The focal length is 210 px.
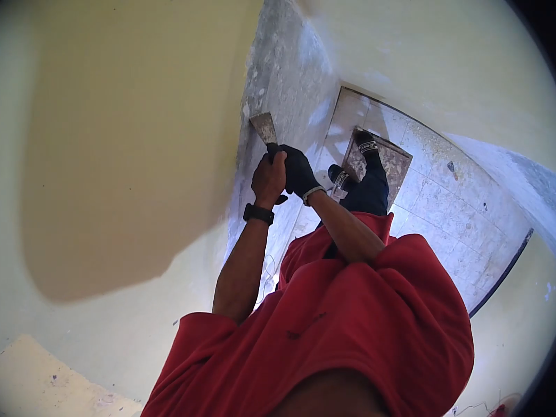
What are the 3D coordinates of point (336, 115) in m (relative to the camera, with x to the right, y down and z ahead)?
(0.539, -0.823, 1.724)

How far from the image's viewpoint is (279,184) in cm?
42.5

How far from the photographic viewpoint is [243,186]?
1.771 ft

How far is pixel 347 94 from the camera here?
5.212 ft

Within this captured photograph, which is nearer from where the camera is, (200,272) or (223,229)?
(200,272)

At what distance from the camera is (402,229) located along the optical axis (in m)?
1.893

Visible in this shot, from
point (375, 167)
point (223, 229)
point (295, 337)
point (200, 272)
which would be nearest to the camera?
point (295, 337)

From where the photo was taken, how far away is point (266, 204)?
1.379ft

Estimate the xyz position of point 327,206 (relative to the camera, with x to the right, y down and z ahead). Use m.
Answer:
(0.097, -0.004, 0.408)

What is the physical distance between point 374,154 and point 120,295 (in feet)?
3.941

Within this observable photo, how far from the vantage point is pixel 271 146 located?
0.451m

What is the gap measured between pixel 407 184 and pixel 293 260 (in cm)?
167.9

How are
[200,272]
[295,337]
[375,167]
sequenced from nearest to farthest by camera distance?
[295,337], [200,272], [375,167]

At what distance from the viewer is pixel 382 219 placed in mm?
509

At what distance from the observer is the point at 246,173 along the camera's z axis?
0.525 meters

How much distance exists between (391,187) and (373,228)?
2.541ft

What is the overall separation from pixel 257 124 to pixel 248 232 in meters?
0.225

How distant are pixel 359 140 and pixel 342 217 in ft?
2.846

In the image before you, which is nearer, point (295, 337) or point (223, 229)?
point (295, 337)

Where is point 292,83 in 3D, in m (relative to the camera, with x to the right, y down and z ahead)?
(0.054, -0.370, 0.555)

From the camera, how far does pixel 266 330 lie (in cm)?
22.9

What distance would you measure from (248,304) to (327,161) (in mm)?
1814
